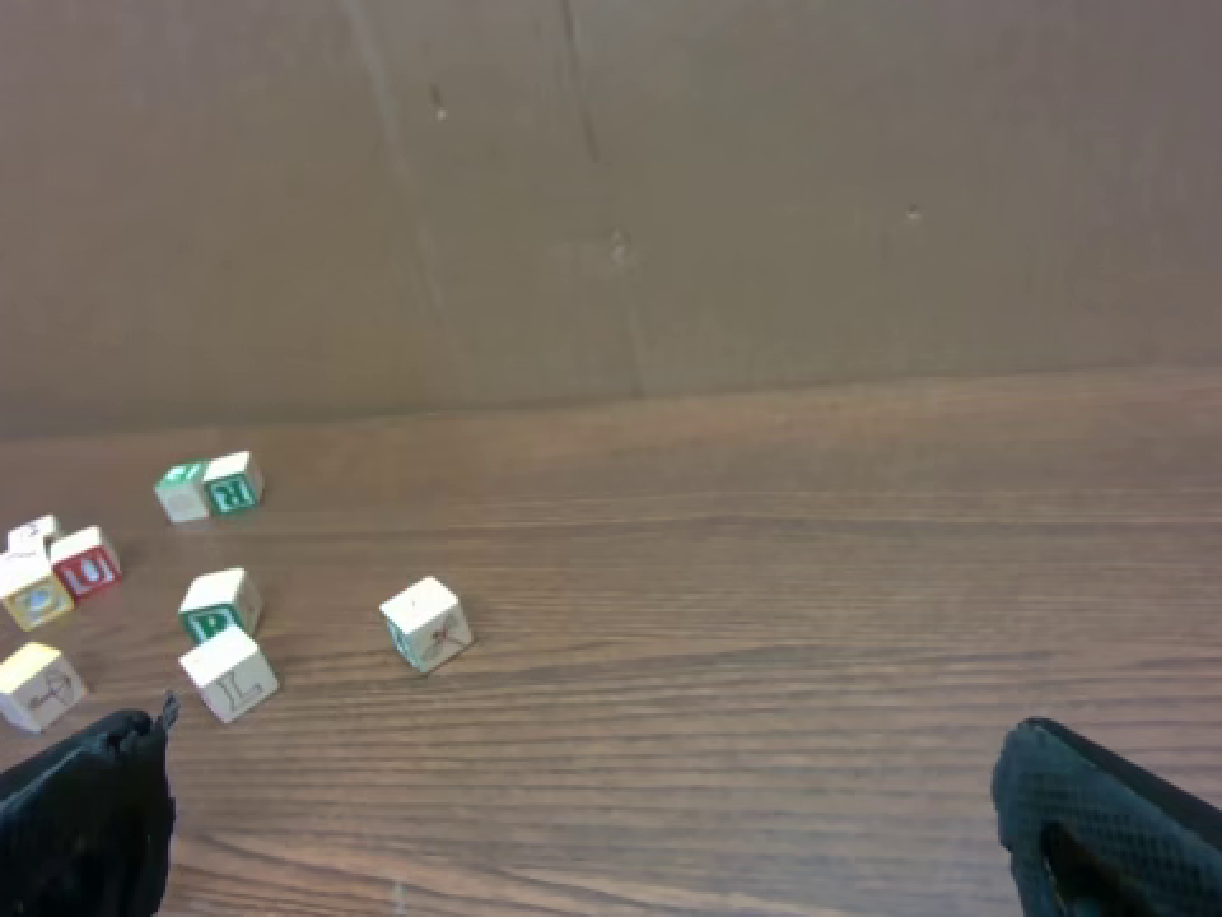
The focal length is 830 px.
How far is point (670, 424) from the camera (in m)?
0.572
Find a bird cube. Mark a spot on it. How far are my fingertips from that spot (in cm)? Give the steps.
Where the fingertips would meet: pixel (601, 758), depth ~ 9.5 cm
Bird cube: pixel (31, 686), depth ~ 41.5 cm
Ahead = object depth - fingertip depth = 41.5 - 9.5 = 32.0 cm
Right of the fingertips ~ -29.0 cm
Down from the fingertips ~ 8.3 cm
Straight-line distance = sqrt(ahead**2 + right**2 + down**2) = sqrt(32.0**2 + (-29.0)**2 + 8.3**2) = 44.0 cm
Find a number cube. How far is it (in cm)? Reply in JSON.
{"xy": [222, 597], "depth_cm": 44.2}
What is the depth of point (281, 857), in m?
0.328
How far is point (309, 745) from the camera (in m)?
0.379
